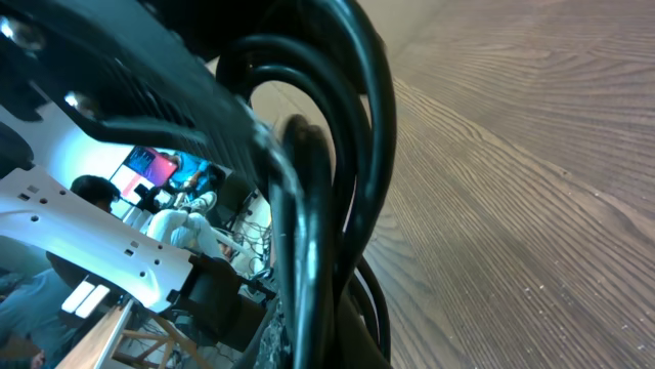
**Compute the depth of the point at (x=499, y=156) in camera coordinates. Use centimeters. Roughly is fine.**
Looks like 37 cm.

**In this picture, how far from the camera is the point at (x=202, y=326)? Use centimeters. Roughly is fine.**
Its depth is about 38 cm.

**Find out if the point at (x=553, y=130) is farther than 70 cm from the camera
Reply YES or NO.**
NO

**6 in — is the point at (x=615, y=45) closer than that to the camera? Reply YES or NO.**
NO

